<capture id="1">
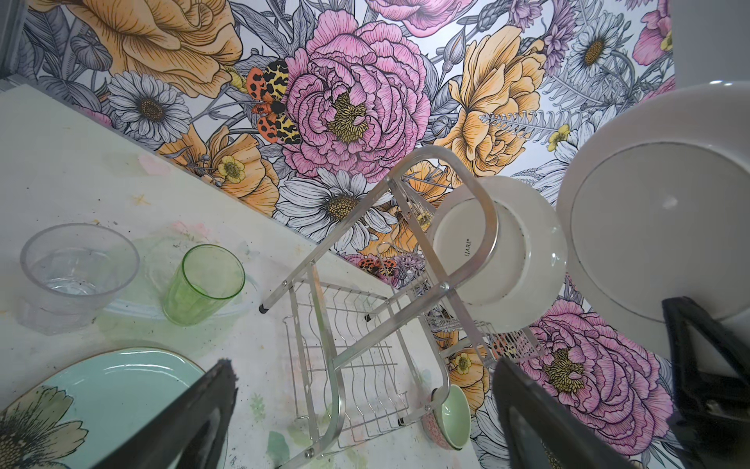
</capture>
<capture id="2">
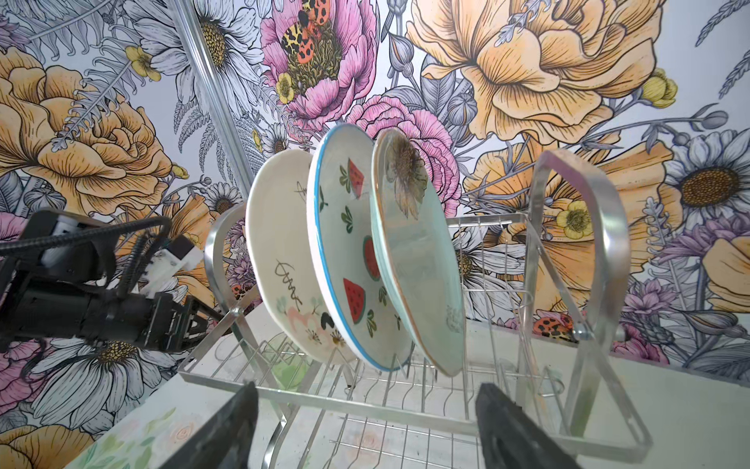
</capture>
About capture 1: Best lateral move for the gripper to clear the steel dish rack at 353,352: right.
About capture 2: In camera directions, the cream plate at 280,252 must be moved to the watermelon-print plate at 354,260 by 0.062m right, 0.006m down and 0.005m back.
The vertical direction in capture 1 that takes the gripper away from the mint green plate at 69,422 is up.
